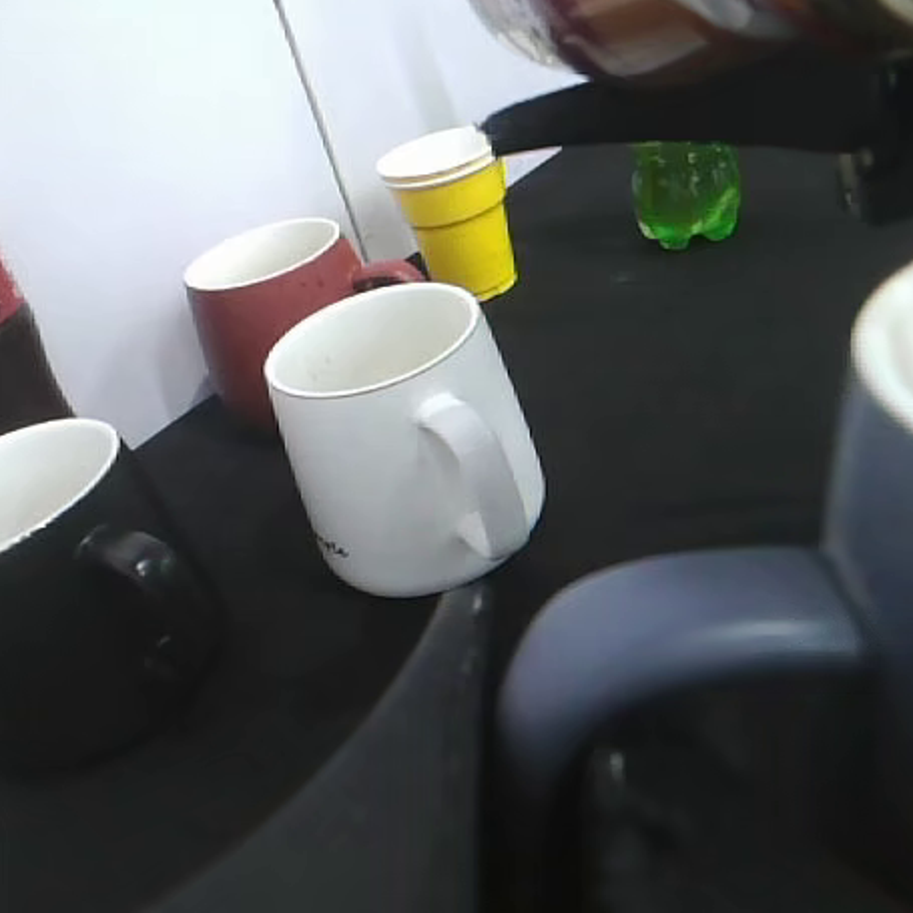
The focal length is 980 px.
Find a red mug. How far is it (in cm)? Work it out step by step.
Pixel: (289, 285)
Edge pixels: (210, 368), (342, 236)
Apparent size = sqrt((342 - 210)^2 + (368 - 236)^2) = 187 px
Real size ≈ 9.1 cm
Depth = focal length * real size / apparent size = 980 * 9.1 / 187 = 47.7 cm
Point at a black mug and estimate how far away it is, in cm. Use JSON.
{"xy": [37, 566], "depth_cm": 29.8}
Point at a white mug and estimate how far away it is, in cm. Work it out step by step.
Pixel: (398, 410)
Edge pixels: (295, 477), (518, 403)
Apparent size = sqrt((518 - 295)^2 + (477 - 403)^2) = 235 px
Real size ≈ 8.5 cm
Depth = focal length * real size / apparent size = 980 * 8.5 / 235 = 35.4 cm
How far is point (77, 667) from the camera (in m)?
0.311
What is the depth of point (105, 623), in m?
0.310
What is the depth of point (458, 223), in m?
0.557
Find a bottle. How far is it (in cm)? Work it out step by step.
Pixel: (687, 191)
Edge pixels: (635, 196), (739, 196)
Apparent size = 739 - 635 = 104 px
Real size ≈ 5.8 cm
Depth = focal length * real size / apparent size = 980 * 5.8 / 104 = 54.7 cm
